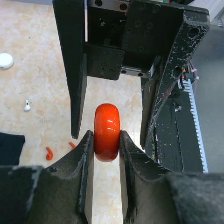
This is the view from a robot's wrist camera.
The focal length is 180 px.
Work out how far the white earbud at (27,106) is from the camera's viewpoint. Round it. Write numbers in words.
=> Forty-seven centimetres
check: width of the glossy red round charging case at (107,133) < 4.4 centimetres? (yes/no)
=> Yes
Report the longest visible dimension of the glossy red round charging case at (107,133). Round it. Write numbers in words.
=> Five centimetres
